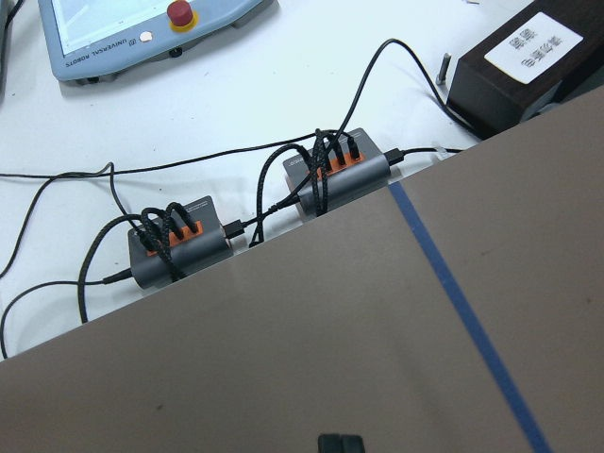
Depth of pixel 233,260 from the viewer? Use meters. Answer in JSON.
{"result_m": 0.329}
Can you measure pixel 309,308 to pixel 121,265? Use meters. Answer in JSON.
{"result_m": 0.236}
I'd like the distance from the camera to pixel 364,109. Use meters. Answer in JSON.
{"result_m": 0.485}
By how much does the camera's distance to pixel 121,265 exceed its distance to pixel 285,249? Use meters. Answer in JSON.
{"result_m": 0.120}
Please tell me the depth of pixel 390,84 as seen from the camera. Use meters. Answer in JSON.
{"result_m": 0.494}
